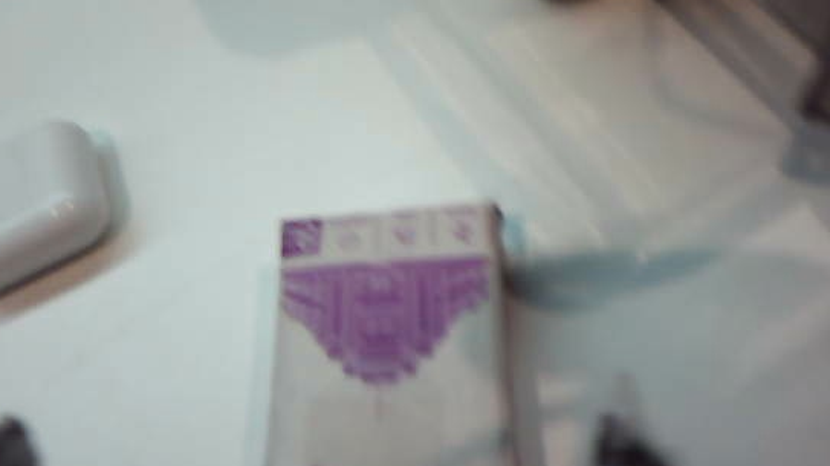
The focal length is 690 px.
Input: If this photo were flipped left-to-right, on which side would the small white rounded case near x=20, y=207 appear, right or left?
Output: right
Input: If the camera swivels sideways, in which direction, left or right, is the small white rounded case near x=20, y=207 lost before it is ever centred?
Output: right
